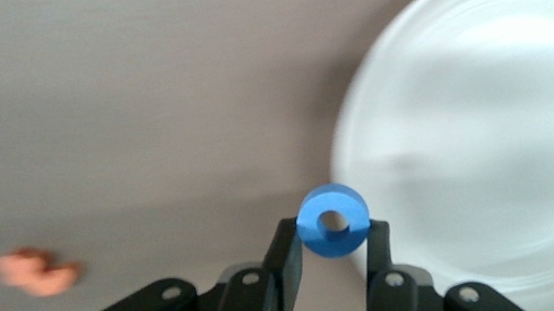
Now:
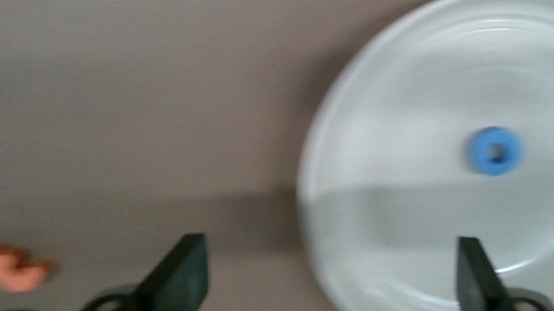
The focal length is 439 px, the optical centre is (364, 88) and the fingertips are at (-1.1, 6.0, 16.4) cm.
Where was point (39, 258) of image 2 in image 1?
[67, 261]
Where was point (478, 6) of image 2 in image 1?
out of view
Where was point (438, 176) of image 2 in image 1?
[461, 169]
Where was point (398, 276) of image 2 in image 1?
[441, 259]
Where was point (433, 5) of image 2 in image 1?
out of view
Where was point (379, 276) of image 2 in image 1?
[421, 262]
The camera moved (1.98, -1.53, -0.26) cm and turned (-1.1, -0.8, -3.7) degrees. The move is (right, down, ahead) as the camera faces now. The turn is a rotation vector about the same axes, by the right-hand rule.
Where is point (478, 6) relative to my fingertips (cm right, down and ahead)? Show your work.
Same point in image 1: out of view, so can't triangulate
Estimated depth ≈ 20.3 cm
Right of the camera = (x − centre x) × depth ÷ focal length = (478 − 364) × 20.3 ÷ 439 = 5.3 cm
Down from the camera = (y − centre y) × depth ÷ focal length = (6 − 88) × 20.3 ÷ 439 = -3.8 cm
From the fingertips = (right, down, depth) − fingertips = (5.3, -3.8, 20.3) − (-1.1, 6.0, 16.4) = (6.4, -9.8, 3.9) cm
Would closing now pinch that exact spot? no
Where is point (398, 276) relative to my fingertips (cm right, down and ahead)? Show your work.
Same point in image 1: (441, 259)
Lens distortion: small
Corrected for the turn = (441, 259) rotated by (1.1, 0.8, 3.7) degrees = (436, 255)
Shift in x = 436 − 398 = 38 px
Pixels from centre = 436 − 364 = 72 px
Depth = (focal length × move right − pixels from centre × move ahead) ÷ shift = (439 × 1.98 − 72 × (-0.26)) ÷ 38 = (869.22 − (-18.72)) ÷ 38 = 887.94 ÷ 38 = 23.4 cm
Right of the camera = (x − centre x) × depth ÷ focal length = (398 − 364) × 23.4 ÷ 439 = 1.8 cm
Down from the camera = (y − centre y) × depth ÷ focal length = (276 − 88) × 23.4 ÷ 439 = 10.0 cm
From the fingertips = (right, down, depth) − fingertips = (1.8, 10.0, 23.4) − (-1.1, 6.0, 16.4) = (2.9, 4.0, 7.0) cm
Would closing now pinch that exact spot? no
